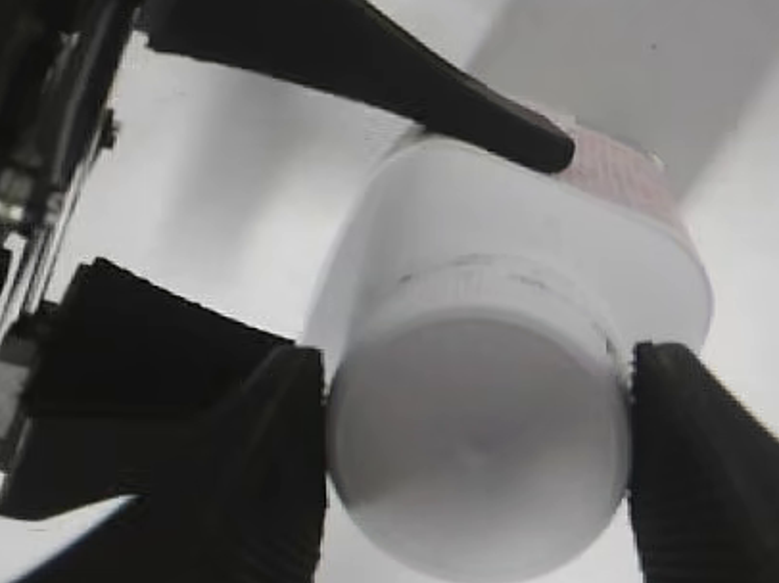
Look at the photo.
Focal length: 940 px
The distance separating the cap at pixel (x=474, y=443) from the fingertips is 0.4 centimeters.
